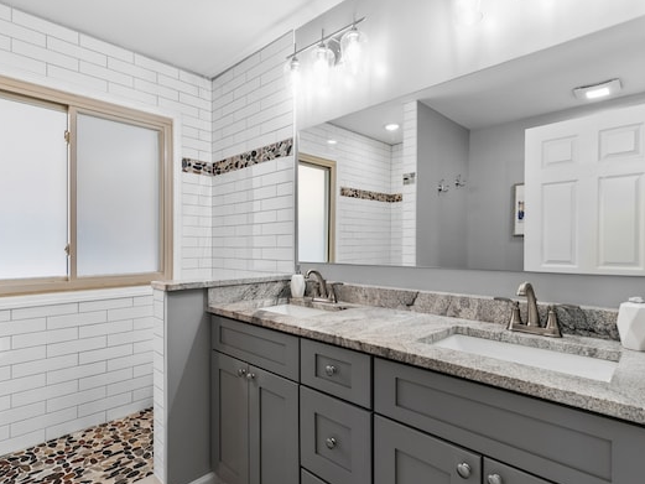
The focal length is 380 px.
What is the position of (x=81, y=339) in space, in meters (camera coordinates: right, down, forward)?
(-1.61, 0.65, 2.45)

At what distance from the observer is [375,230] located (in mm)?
2068

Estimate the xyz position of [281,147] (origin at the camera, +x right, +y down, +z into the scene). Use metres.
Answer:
(-0.28, -0.63, 2.56)

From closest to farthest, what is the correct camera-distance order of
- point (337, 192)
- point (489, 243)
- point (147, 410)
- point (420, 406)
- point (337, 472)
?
1. point (420, 406)
2. point (337, 472)
3. point (489, 243)
4. point (337, 192)
5. point (147, 410)

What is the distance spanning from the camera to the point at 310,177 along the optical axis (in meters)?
2.40

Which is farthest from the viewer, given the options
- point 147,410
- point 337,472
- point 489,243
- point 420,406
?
point 147,410

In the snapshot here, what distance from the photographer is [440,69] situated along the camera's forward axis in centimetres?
179

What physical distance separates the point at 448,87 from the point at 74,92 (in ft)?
7.63

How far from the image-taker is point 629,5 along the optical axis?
131 centimetres

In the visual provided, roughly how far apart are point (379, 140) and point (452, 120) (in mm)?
400

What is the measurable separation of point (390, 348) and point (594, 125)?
1.06 m

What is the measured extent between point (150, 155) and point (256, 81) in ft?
3.31

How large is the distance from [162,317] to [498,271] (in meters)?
1.54

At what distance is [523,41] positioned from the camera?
1.53 metres

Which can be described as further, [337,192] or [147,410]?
[147,410]

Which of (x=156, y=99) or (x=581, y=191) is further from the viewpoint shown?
(x=156, y=99)

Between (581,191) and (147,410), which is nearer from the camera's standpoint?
(581,191)

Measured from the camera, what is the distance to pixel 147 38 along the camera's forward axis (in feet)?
8.44

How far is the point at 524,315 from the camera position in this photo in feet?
5.07

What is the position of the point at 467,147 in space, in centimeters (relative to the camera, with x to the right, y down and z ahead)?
(62, -41, 169)

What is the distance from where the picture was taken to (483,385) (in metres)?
1.04

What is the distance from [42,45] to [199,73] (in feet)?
3.60

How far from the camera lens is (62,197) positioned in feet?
8.05
